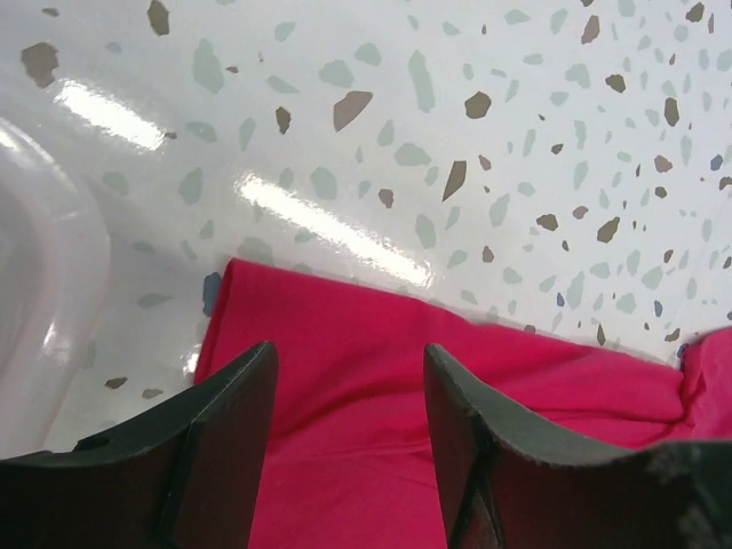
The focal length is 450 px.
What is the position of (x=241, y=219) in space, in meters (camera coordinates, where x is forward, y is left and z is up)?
(0.217, 0.064, 0.029)

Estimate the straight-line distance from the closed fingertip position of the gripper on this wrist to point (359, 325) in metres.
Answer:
0.10

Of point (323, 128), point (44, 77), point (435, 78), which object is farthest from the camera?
point (435, 78)

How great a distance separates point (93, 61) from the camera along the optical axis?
0.18 metres

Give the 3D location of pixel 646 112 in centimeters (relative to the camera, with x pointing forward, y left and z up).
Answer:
(31.6, -19.6, 11.9)

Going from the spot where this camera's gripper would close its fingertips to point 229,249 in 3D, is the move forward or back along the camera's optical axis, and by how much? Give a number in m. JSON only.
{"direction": "forward", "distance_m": 0.069}

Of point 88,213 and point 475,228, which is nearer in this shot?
point 88,213

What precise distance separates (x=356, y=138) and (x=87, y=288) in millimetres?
146

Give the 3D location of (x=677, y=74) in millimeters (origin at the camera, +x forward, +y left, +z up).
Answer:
(322, -222, 149)

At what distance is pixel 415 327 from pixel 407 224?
0.195 feet

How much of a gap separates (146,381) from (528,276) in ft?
0.77

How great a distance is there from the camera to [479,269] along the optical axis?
279 mm

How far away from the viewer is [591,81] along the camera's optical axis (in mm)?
291

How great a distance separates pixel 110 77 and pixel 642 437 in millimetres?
423

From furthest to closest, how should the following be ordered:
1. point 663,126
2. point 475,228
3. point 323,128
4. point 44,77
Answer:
1. point 663,126
2. point 475,228
3. point 323,128
4. point 44,77

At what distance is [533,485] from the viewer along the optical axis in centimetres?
5.3

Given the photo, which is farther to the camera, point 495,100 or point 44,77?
point 495,100

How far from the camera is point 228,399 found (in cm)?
9.5

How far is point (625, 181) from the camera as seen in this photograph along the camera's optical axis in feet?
1.04

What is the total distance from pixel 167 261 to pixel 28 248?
0.05 meters

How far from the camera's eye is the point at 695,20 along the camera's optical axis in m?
0.32

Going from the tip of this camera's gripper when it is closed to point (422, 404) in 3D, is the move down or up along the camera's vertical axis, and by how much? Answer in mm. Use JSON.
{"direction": "down", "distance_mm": 51}

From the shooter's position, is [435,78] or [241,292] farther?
[435,78]

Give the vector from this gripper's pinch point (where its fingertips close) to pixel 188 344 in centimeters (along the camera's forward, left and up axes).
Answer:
(6.8, 8.2, -0.8)

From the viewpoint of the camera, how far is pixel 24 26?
0.17m

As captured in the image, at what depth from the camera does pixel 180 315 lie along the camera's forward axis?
21.3 cm
